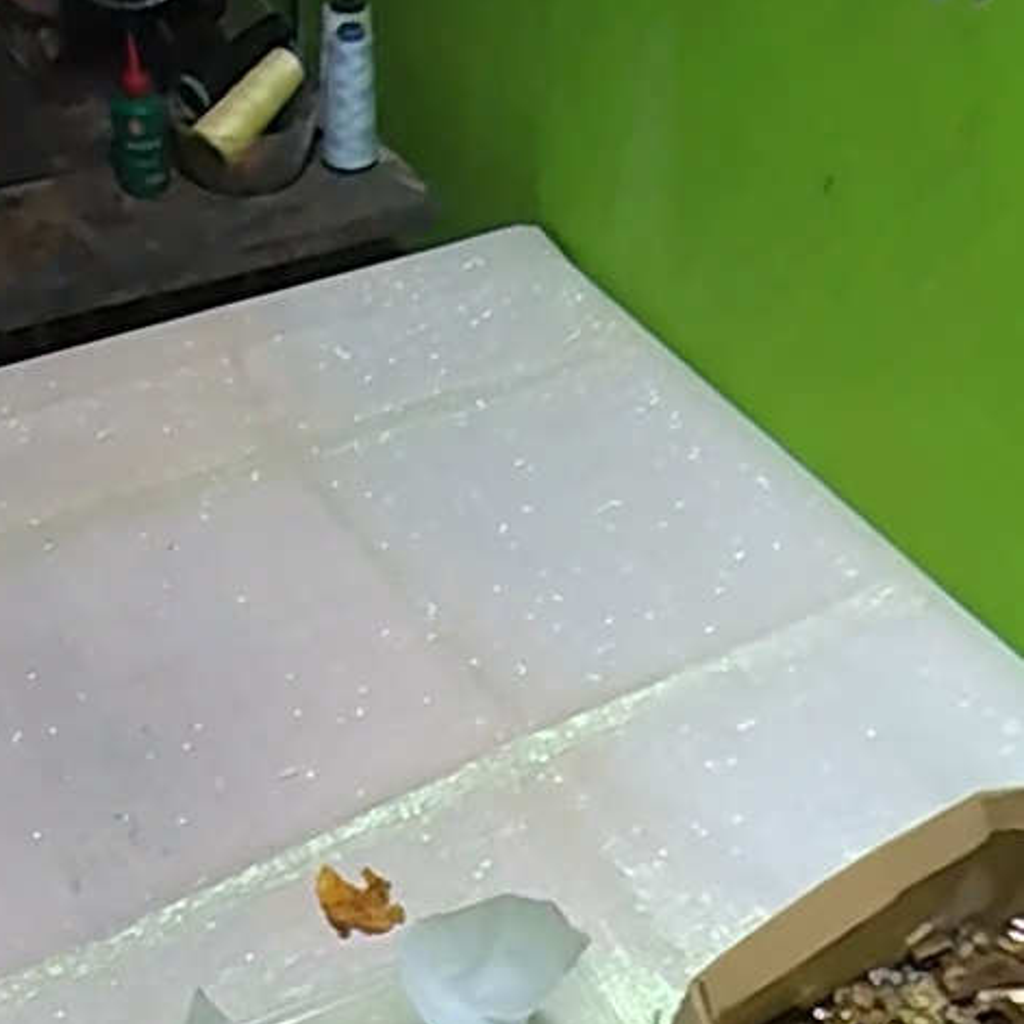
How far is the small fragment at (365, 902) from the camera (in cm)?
57.9
